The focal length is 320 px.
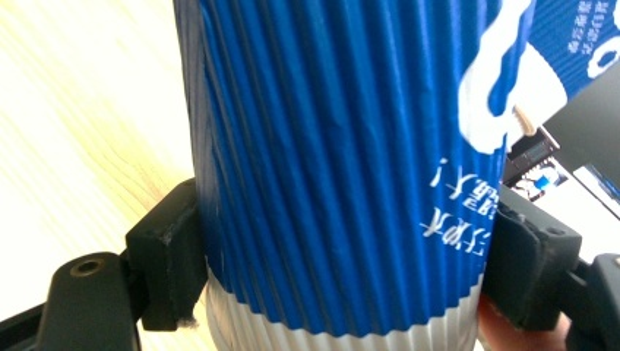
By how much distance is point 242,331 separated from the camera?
2.64 inches

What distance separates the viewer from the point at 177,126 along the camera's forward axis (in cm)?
30.9

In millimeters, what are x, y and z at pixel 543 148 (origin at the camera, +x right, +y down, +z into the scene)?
(1243, -141, 1676)

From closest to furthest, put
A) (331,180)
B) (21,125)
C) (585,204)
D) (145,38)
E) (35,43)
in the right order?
(331,180) < (21,125) < (35,43) < (145,38) < (585,204)

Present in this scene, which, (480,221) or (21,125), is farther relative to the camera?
(21,125)

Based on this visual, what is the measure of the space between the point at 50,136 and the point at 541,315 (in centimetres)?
26.3

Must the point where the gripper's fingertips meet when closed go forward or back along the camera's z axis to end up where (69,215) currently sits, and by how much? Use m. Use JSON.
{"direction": "forward", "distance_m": 0.069}

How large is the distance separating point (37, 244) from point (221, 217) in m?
0.160

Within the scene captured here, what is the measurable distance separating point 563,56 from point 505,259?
0.143 m

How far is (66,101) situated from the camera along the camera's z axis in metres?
0.232

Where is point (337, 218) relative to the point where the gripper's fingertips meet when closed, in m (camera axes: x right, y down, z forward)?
(-0.004, 0.001, -0.060)

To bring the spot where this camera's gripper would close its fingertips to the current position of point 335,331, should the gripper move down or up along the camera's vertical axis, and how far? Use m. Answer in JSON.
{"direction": "down", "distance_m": 0.023}

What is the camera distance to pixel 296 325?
2.42 inches

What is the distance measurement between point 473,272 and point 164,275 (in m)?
0.063

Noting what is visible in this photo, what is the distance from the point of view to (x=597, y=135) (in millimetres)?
1811

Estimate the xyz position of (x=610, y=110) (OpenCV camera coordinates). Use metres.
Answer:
(1.710, -0.367, 1.794)

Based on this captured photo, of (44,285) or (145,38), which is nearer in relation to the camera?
(44,285)

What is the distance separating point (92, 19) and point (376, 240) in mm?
392

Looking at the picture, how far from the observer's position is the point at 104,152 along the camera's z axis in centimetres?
22.7

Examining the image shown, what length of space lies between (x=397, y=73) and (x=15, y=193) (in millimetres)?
212

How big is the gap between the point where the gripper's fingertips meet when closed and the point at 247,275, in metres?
0.056

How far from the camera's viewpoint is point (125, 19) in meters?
0.366

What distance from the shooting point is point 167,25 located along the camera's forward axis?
1.437ft

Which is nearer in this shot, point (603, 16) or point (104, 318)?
point (104, 318)

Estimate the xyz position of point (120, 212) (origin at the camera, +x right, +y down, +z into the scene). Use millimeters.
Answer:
(-123, 25, 206)

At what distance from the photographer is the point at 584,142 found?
1.831 metres

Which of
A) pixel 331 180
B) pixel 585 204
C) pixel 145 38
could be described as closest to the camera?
pixel 331 180
